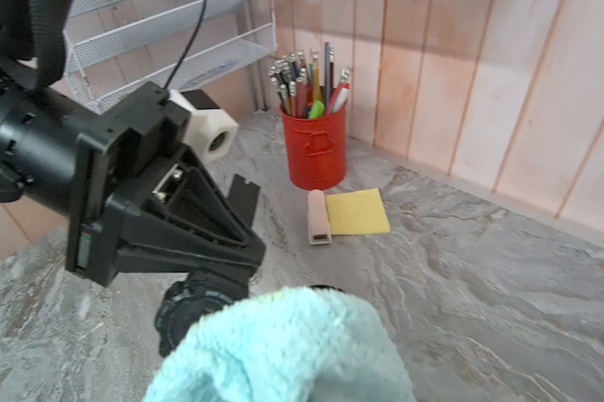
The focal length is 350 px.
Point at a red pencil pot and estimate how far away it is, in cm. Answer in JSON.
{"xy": [314, 138], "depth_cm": 49.0}
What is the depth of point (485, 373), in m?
0.32
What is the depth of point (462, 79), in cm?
47.5
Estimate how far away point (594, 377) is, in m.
0.30
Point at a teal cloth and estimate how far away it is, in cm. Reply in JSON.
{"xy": [297, 347], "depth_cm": 7.7}
